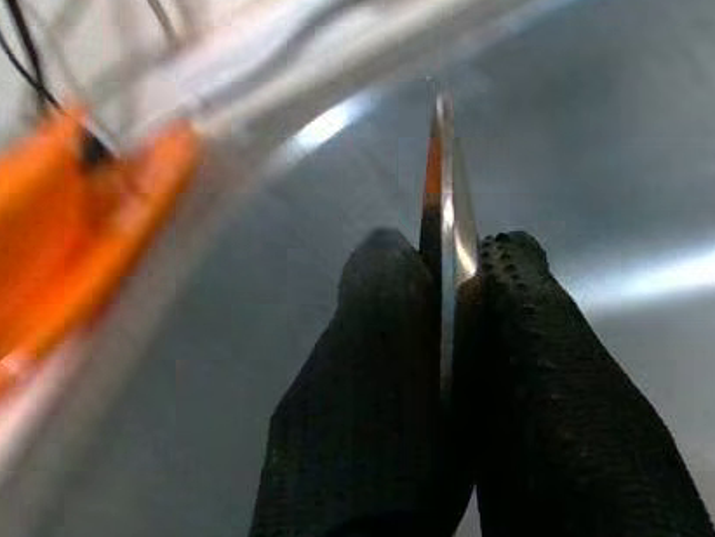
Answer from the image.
Q1. Depth of the spot at pixel column 284, row 510 from the viewer?
a) 11.3 centimetres
b) 6.1 centimetres
c) 20.7 centimetres
A1. b

Q2. what is distance of the spot at pixel column 343, row 284 to the camera
a) 5.3 centimetres
b) 8.5 centimetres
A2. b

Q3. How far away does the spot at pixel column 648, row 23 sit from the point where this was shot?
a) 27.5 centimetres
b) 16.6 centimetres
c) 6.1 centimetres
d) 10.0 centimetres
A3. a

